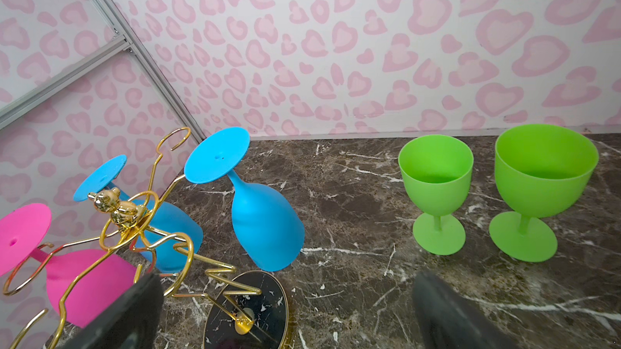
Question: Pick the item nearer the photo's left edge: the green cup at pixel (436, 158) or the thin blue disc at pixel (219, 153)? Answer in JSON.
Answer: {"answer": "the thin blue disc"}

Question: If the robot was trying to centre the green cup at pixel (436, 158), did its aim overshoot to the right? Answer in JSON.
Answer: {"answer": "no"}

Question: Should an alarm that triggers when the thin blue disc at pixel (219, 153) is right of the gripper in the camera view stay silent? Answer in JSON.
Answer: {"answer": "yes"}

